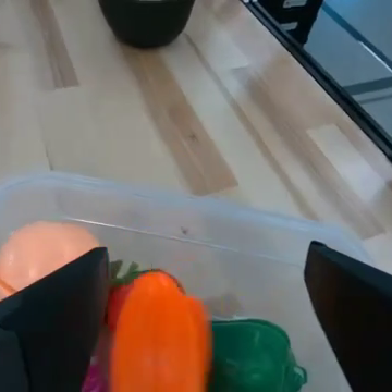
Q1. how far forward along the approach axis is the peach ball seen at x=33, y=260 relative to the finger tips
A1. 2.8cm

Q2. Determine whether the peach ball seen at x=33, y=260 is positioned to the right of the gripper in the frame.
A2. No

